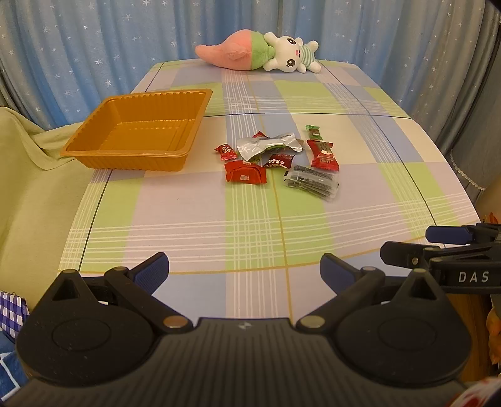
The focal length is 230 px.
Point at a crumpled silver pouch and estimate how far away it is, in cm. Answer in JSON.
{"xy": [269, 145], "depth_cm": 39.2}
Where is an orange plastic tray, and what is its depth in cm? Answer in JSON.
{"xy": [125, 163], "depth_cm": 36.3}
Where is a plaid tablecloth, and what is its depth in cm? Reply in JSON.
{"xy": [194, 200], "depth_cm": 35.1}
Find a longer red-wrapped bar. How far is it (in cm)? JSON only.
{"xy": [324, 155], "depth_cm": 37.6}
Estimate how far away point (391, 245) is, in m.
0.156
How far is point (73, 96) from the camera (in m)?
0.835
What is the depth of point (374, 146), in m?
0.435
